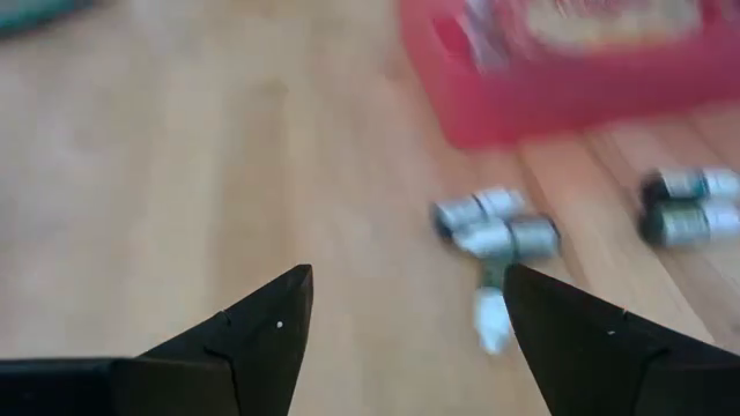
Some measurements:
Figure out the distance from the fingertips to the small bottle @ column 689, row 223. Looks like 171 mm.
